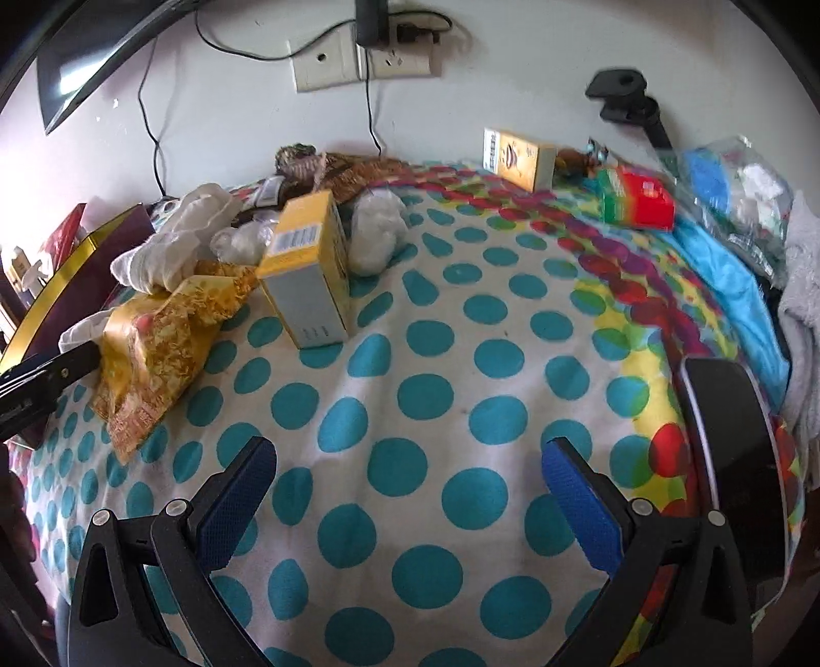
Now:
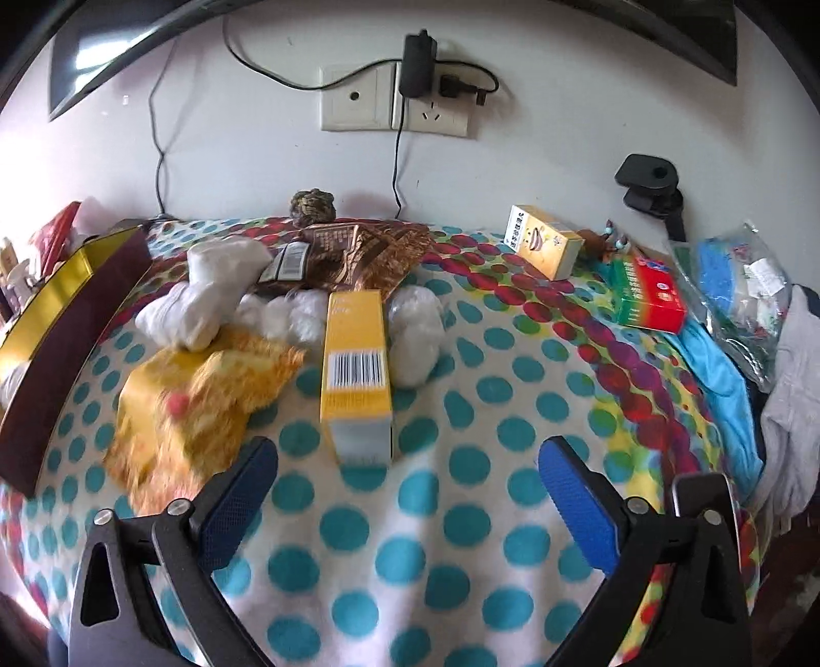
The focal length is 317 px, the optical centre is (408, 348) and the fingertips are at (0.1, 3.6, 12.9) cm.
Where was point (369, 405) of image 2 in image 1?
[300, 258]
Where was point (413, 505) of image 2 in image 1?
[360, 367]
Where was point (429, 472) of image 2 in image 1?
[379, 334]
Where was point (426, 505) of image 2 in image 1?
[373, 365]
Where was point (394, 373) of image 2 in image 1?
[352, 261]
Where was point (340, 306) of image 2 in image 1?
[294, 206]
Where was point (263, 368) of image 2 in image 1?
[227, 284]
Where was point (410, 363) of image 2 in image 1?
[365, 248]
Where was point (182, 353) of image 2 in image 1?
[159, 292]
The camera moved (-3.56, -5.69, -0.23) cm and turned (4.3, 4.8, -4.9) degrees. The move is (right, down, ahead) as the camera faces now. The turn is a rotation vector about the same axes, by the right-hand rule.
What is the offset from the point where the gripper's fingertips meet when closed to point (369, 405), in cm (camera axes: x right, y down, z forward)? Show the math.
Match in image 1: (300, 258)
Lens distortion: small
Without the rotation = (300, 258) rotated by (-4.3, -4.8, 4.9) degrees = (279, 271)
Shift in y = 271 - 405 = -134 px
Pixels from centre = 271 - 348 = -77 px
Depth = (focal length * move down - pixels from centre * move ahead) / shift = (317 * (-5.69) - (-77) * (-0.23)) / (-134) = (-1803.73 - 17.71) / (-134) = -1821.44 / (-134) = 13.6 cm
Right of the camera = (x - centre x) * depth / focal length = (369 - 408) * 13.6 / 317 = -1.7 cm
Down from the camera = (y - centre y) * depth / focal length = (405 - 348) * 13.6 / 317 = 2.4 cm
From the fingertips = (right, down, depth) - fingertips = (-1.7, 2.4, 13.6) - (0.1, 3.6, 12.9) = (-1.8, -1.2, 0.7) cm
Is that point where the fingertips would close? maybe
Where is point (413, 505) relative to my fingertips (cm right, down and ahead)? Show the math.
Match in image 1: (360, 367)
Lens distortion: too large to triangulate
Depth by eye: about 13.5 cm
Right of the camera: about 0.3 cm
Down from the camera: about 7.3 cm
From the fingertips = (right, down, depth) - fingertips = (0.3, 7.3, 13.5) - (0.1, 3.6, 12.9) = (0.2, 3.7, 0.6) cm
Is that point where the fingertips would close? no
